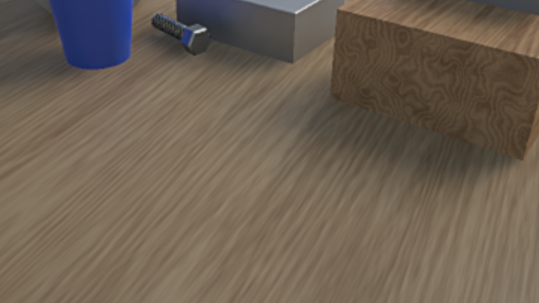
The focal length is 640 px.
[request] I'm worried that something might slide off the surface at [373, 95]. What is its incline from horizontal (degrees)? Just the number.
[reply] 90
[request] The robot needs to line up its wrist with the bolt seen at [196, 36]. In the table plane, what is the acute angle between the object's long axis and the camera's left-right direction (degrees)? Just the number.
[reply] 47
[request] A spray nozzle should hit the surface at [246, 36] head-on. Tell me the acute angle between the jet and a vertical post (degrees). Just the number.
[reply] 90
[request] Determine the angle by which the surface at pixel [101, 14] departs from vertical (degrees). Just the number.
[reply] 7
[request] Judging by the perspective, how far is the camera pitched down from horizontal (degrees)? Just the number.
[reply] 34
